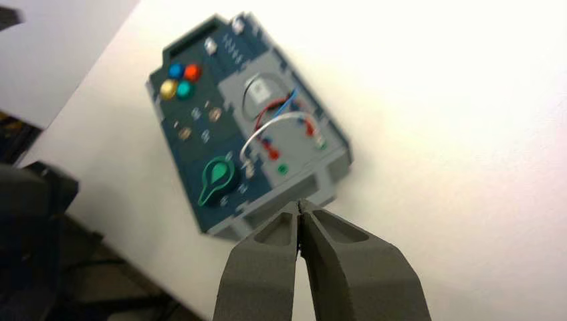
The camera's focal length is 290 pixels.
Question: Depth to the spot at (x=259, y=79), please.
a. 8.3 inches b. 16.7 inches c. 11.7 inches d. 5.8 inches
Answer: b. 16.7 inches

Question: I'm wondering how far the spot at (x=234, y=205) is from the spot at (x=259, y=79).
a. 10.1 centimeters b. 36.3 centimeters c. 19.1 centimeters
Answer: c. 19.1 centimeters

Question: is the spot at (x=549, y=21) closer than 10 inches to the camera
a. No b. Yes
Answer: a. No

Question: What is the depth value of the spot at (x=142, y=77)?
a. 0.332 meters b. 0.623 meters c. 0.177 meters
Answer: b. 0.623 meters

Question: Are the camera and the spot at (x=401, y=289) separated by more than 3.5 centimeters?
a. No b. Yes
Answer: b. Yes

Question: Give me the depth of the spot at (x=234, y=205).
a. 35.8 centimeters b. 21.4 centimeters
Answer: a. 35.8 centimeters

